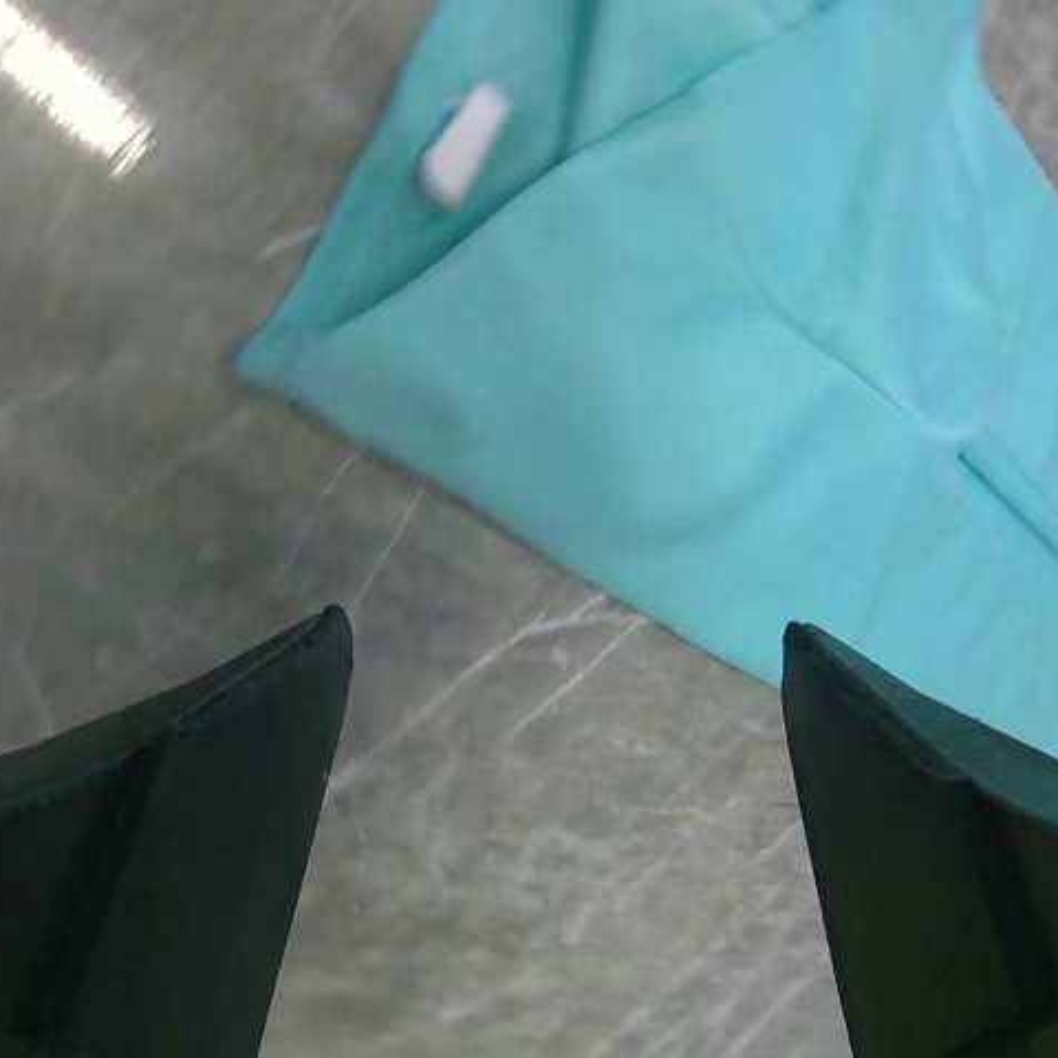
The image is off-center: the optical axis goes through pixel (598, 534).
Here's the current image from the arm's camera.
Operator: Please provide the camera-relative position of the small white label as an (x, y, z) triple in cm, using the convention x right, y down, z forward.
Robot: -3.2, -9.4, 20.5
